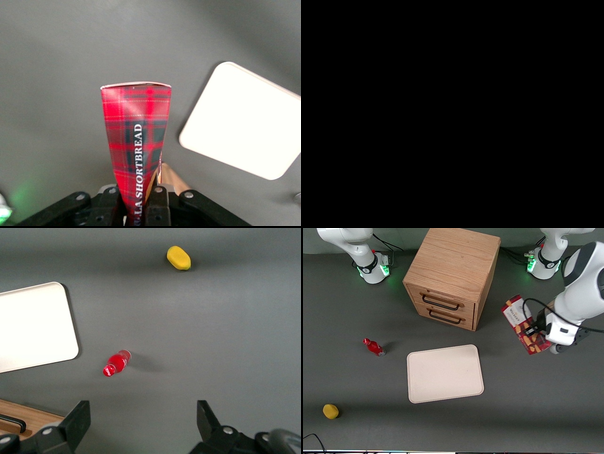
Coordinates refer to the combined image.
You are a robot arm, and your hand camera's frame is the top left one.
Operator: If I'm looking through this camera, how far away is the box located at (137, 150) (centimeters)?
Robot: 10.8cm.
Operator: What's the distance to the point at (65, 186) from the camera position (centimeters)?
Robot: 57.5cm.
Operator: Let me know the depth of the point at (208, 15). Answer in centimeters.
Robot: 44.1cm.
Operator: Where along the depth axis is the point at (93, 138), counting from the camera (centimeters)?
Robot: 52.6cm.
